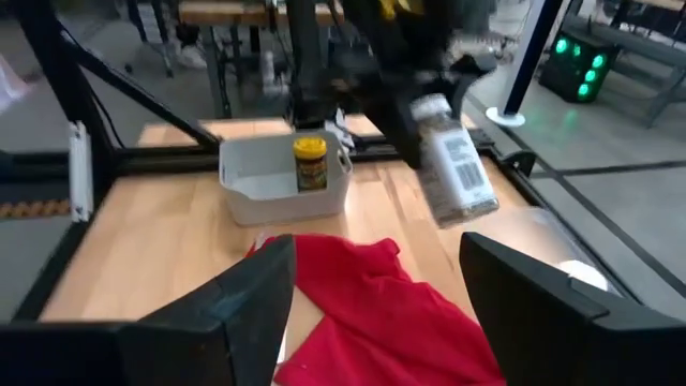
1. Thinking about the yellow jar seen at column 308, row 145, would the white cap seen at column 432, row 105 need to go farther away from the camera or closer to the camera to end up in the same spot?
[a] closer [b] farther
b
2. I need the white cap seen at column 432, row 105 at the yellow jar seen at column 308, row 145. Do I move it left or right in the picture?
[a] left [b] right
a
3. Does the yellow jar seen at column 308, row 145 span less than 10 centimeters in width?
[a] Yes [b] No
a
